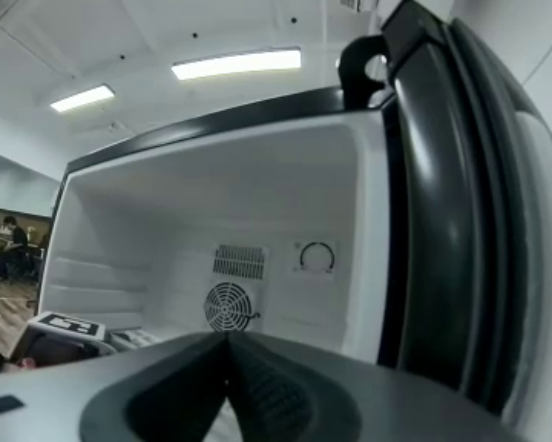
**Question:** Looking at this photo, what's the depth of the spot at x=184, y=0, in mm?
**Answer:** roughly 1615 millimeters

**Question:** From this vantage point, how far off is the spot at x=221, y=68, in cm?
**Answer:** roughly 184.1 centimeters

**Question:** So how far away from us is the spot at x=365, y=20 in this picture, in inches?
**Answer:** roughly 69.5 inches

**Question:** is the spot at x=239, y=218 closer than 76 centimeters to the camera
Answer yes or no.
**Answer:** yes

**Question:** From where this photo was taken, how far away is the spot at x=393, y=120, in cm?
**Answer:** roughly 11.0 centimeters

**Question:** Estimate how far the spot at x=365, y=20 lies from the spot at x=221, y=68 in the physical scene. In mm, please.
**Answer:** roughly 1451 millimeters

